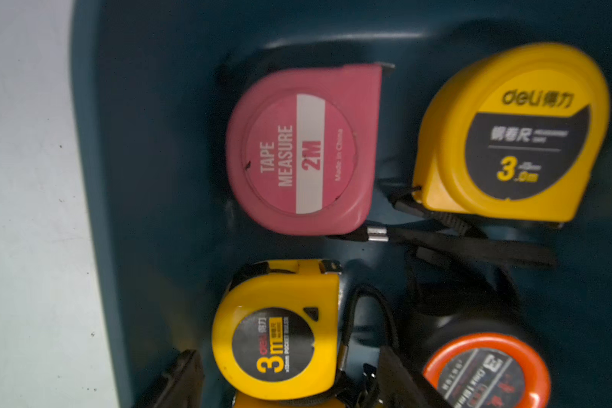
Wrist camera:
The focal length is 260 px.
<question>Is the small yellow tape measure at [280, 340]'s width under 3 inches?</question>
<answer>Yes</answer>
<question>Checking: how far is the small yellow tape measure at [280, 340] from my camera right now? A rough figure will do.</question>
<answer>0.10 metres</answer>
